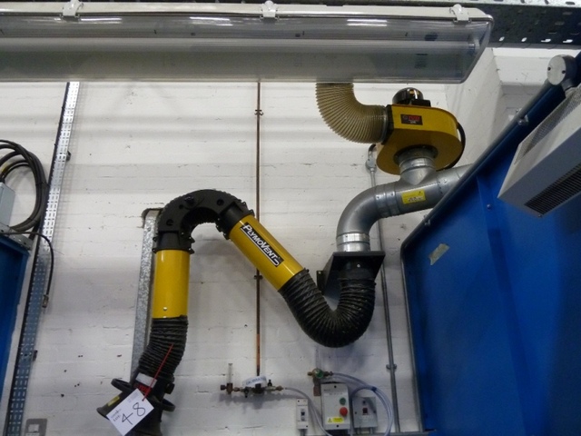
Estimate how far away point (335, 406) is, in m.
1.948
